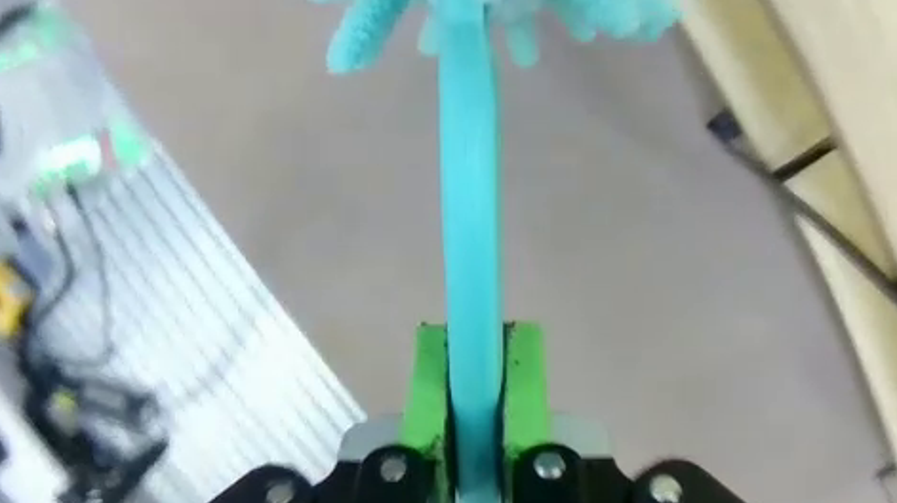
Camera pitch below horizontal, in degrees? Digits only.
68
